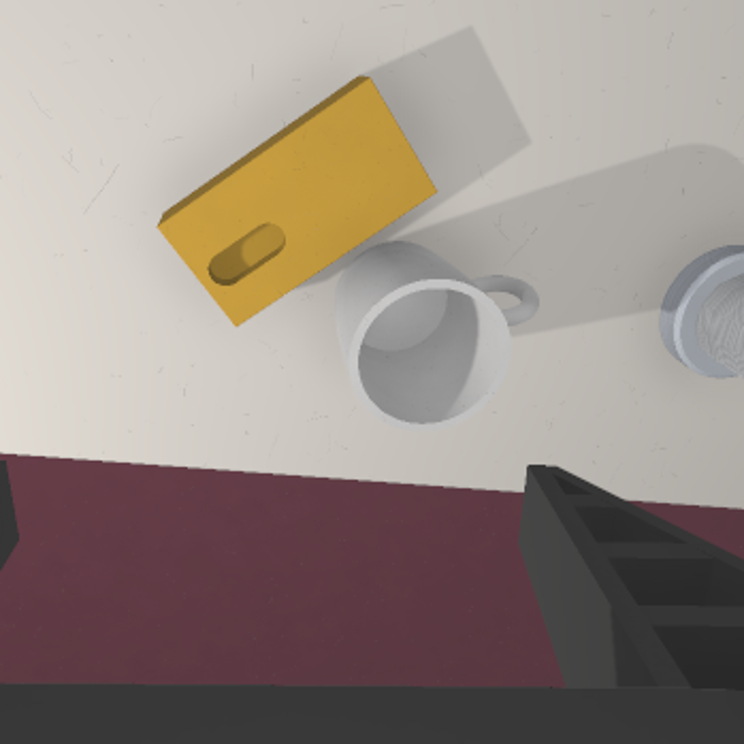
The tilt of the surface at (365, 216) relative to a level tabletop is 0°.
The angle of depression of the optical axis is 63°.
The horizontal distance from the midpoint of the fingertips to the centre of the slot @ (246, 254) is 4.0 cm.
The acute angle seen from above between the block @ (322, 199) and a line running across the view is 32°.
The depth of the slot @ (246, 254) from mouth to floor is 1.3 cm.
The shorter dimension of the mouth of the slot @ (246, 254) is 1.9 cm.
